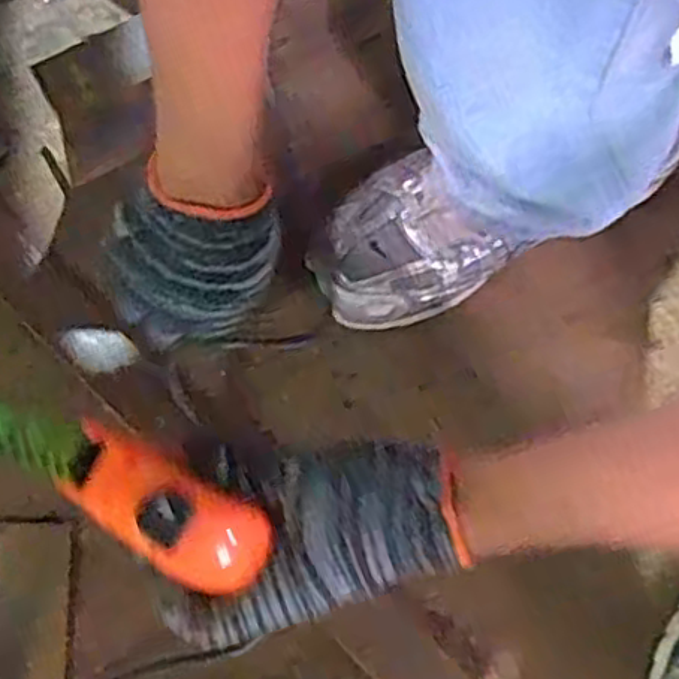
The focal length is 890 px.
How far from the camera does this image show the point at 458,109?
48.2cm

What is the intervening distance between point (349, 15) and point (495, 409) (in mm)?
289

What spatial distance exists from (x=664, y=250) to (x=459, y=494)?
385mm

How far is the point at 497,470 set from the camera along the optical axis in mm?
383

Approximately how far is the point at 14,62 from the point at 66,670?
433 millimetres

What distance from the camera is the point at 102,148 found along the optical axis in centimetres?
58.9

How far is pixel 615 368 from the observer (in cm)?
67.2

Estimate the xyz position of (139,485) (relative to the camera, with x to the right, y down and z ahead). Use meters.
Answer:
(-0.084, 0.061, 0.366)

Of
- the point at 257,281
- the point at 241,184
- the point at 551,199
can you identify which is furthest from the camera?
the point at 551,199

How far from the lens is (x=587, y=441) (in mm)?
377

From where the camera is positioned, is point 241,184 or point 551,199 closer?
point 241,184

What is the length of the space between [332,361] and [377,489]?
24.1 centimetres

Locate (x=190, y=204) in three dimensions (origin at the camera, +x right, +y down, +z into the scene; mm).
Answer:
(-74, -66, 430)

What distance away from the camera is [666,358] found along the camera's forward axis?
0.680 metres

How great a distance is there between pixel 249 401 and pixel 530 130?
0.796ft

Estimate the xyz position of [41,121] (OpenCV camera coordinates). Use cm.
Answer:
(-22.0, -16.1, 63.1)

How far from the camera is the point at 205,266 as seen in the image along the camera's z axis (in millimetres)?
465

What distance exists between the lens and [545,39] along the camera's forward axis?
1.476 feet

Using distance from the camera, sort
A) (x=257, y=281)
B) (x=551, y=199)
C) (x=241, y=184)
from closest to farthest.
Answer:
(x=241, y=184) < (x=257, y=281) < (x=551, y=199)

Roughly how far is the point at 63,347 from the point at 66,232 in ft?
0.288

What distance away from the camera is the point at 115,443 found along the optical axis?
0.376m

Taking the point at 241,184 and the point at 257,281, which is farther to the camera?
the point at 257,281
